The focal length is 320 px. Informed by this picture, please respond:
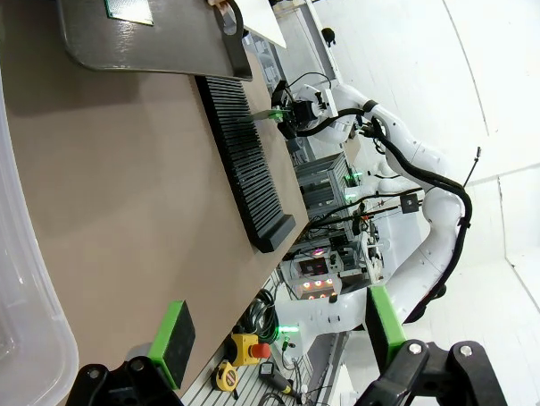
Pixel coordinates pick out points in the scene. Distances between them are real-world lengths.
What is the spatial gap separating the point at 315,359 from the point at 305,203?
1.648m

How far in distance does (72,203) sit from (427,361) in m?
0.371

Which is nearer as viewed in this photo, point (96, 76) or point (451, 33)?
point (96, 76)

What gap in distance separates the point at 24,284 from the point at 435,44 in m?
4.188

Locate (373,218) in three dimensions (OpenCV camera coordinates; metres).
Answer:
(0.875, 0.130, 2.639)

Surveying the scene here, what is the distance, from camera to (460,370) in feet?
0.258

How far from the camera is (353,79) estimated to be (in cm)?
370.8

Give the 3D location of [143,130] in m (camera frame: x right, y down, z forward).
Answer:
(-0.196, -0.113, 0.467)

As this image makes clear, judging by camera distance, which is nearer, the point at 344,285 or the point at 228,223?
the point at 228,223

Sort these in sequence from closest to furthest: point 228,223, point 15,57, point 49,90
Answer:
point 15,57 < point 49,90 < point 228,223

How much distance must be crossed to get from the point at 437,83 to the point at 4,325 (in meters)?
4.176

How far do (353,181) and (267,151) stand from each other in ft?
6.603

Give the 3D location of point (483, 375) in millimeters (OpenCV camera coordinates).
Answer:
(65, 52, 73)

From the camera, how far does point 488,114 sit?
3.221 m

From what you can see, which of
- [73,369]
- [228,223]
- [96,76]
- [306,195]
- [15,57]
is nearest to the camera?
[73,369]

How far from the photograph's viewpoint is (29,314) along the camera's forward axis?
198mm

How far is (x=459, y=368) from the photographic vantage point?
0.261 ft

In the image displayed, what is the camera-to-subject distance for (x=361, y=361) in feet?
9.318

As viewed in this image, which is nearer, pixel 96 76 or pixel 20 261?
pixel 20 261

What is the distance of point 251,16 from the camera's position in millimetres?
1077

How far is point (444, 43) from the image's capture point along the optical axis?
10.313ft

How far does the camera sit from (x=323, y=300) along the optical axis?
92.3 cm

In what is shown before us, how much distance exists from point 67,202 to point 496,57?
4.320 meters
